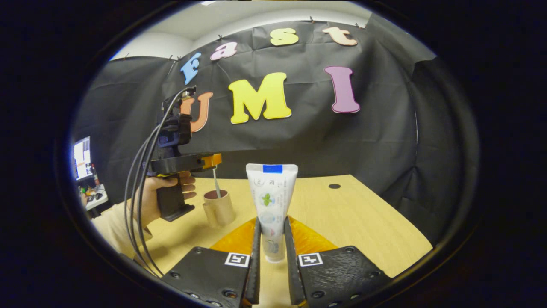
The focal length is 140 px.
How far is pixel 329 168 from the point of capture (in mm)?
671

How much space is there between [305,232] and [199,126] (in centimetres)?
94.8

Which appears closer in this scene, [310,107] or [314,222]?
[314,222]

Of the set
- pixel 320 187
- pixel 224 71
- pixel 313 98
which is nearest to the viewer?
pixel 320 187

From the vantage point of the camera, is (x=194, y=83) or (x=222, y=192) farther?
(x=194, y=83)

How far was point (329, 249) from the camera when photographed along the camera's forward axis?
0.068 m

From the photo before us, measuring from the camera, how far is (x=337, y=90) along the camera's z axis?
1.868ft

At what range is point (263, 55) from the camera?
680 millimetres

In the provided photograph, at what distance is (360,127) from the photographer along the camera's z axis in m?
0.576

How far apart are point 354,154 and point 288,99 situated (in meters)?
0.476

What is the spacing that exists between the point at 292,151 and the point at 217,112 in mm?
546

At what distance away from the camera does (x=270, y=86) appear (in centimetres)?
69.0

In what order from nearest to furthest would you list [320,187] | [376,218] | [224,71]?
[376,218] < [320,187] < [224,71]

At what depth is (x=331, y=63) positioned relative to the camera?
0.561m

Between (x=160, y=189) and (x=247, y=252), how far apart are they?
0.183m

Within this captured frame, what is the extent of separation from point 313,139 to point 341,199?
14.67 inches

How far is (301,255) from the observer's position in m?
0.062

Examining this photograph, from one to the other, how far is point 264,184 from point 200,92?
41.28 inches

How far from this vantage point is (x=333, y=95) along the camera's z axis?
58.6 centimetres

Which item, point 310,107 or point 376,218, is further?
point 310,107

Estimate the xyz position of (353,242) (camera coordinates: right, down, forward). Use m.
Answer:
(0.172, 0.210, 0.206)

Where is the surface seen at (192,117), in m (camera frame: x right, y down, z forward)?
(-0.595, -0.328, 0.823)

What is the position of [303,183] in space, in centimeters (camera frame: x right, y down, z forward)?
(13.4, 13.5, 61.5)
